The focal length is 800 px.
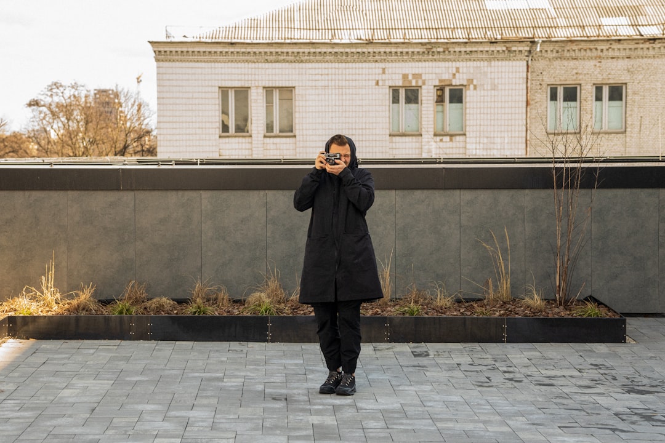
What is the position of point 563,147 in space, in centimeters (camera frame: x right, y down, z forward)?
(677, -216, 2345)

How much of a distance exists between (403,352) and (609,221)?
384 cm

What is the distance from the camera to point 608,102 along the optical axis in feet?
80.5

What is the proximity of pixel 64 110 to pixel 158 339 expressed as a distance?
4979 cm

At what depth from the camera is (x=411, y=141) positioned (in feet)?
78.5

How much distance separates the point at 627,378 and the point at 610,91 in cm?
1899

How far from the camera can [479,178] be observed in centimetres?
1038

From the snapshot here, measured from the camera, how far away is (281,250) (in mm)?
10391

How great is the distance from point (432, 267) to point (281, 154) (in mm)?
14290

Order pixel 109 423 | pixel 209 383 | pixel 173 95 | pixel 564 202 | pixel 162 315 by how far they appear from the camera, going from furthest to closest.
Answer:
pixel 173 95 → pixel 564 202 → pixel 162 315 → pixel 209 383 → pixel 109 423

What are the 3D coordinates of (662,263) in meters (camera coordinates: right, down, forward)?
(4.30, 0.55, 10.39)

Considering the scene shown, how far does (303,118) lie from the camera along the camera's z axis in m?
23.7

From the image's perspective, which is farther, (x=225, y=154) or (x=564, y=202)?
(x=225, y=154)

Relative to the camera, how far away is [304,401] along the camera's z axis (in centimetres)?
634

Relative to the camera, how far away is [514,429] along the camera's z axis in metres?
5.62

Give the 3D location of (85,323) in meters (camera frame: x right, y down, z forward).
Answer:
(-2.65, 1.10, 8.57)

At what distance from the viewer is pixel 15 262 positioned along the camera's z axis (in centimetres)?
1024

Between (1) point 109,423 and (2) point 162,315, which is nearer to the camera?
(1) point 109,423

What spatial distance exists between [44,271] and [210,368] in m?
3.91

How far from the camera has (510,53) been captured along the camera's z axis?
918 inches

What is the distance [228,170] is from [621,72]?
17.3m

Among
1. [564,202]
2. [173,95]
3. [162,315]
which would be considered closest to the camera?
[162,315]

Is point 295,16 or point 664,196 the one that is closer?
point 664,196
